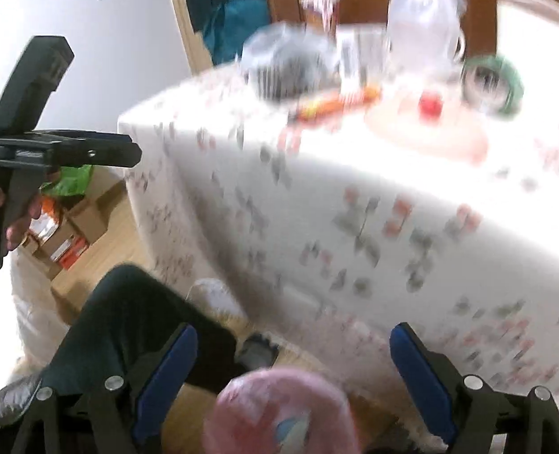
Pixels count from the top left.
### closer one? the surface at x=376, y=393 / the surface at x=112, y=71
the surface at x=376, y=393

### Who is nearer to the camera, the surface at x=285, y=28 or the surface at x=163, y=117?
the surface at x=285, y=28

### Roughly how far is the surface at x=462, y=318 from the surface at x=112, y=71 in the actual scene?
210.0 cm

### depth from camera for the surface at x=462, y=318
16.2 cm

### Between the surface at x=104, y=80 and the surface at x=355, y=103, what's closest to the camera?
the surface at x=355, y=103

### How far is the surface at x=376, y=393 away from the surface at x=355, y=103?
44.5 cm

